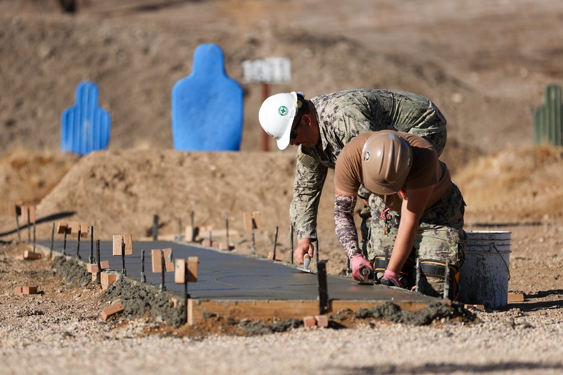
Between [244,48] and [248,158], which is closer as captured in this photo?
[248,158]

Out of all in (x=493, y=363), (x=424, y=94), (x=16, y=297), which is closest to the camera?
(x=493, y=363)

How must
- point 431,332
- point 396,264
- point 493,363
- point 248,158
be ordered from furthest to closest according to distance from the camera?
point 248,158 > point 396,264 > point 431,332 > point 493,363

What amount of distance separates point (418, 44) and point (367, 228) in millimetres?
62740

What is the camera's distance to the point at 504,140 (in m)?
56.7

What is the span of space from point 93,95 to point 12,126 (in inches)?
755

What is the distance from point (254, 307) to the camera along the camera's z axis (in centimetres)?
913

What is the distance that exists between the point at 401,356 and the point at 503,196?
24708 millimetres

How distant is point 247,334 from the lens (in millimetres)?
8789

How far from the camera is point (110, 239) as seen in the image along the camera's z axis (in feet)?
79.2

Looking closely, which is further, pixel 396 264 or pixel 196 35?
pixel 196 35

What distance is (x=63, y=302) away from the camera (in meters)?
12.9

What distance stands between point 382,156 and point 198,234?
1124 cm

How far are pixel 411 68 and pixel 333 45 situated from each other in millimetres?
3569

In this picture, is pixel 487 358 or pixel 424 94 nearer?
pixel 487 358

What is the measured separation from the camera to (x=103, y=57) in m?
60.9

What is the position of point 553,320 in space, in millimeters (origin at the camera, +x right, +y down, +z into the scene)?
(1819, 888, 10258)

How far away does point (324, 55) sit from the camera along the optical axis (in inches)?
2466

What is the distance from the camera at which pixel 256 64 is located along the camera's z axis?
36969 millimetres

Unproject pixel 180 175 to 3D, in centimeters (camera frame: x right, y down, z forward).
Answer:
(-188, -23, 2858)

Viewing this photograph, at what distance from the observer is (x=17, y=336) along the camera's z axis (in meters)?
9.39

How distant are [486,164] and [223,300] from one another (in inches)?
1082

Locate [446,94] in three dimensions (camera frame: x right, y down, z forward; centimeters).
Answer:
(658, -371, 6128)
